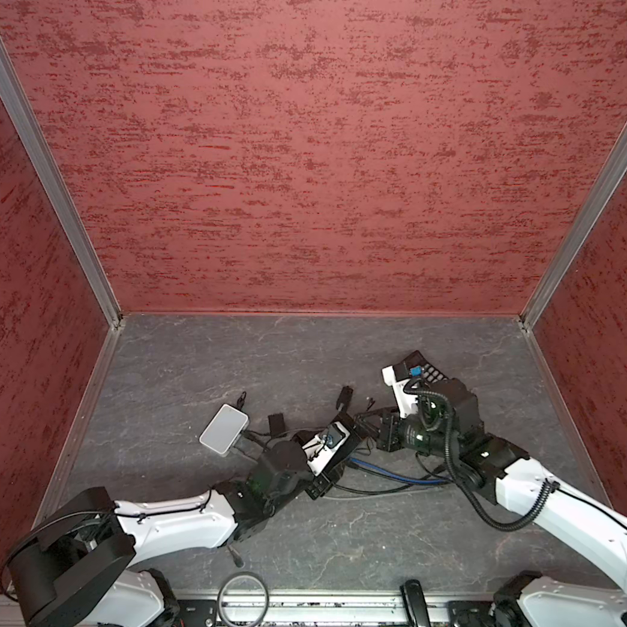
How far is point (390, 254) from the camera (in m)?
1.10
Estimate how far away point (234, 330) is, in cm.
121.1
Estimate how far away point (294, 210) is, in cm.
100.9
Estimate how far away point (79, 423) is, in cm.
107.1
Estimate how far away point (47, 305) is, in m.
0.96
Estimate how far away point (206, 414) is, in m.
1.03
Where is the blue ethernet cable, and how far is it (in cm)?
(368, 465), 94.7 cm
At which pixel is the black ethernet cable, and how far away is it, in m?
(249, 433), 0.980 m
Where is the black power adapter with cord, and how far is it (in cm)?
(276, 422), 100.7 cm
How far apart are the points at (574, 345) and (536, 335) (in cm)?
18.4
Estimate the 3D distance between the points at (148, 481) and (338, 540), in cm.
41.4
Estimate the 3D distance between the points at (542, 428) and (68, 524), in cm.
98.7
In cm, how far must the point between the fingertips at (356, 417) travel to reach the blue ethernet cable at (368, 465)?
20.0
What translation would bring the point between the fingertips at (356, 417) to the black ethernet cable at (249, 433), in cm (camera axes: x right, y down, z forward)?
-22.0, 6.2, 18.2
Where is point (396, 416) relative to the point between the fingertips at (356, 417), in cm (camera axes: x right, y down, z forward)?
5.3, -1.4, -9.2
